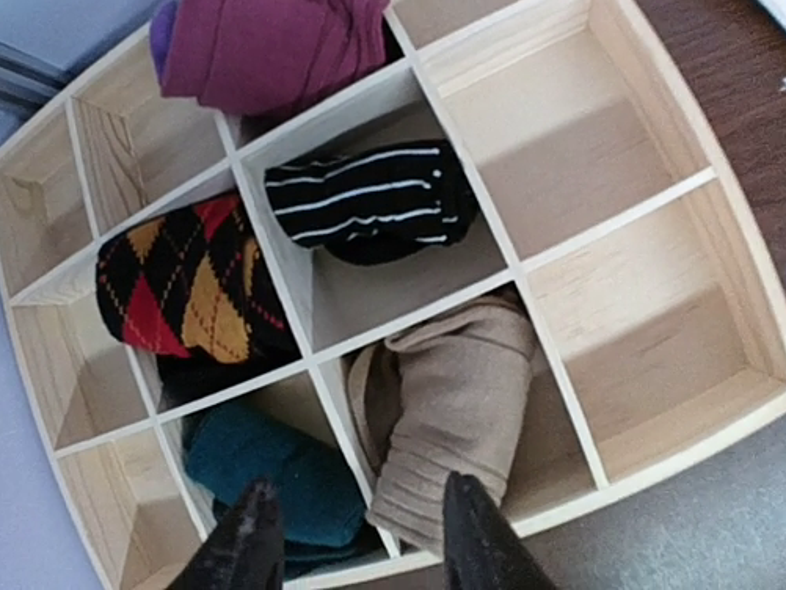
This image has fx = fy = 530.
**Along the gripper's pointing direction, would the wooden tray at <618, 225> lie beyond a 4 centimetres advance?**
yes

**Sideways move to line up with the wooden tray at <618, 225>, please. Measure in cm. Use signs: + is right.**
+8.8

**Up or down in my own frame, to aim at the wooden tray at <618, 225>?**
up

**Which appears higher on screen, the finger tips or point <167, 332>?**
point <167, 332>

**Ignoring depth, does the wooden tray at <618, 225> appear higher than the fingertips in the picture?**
yes

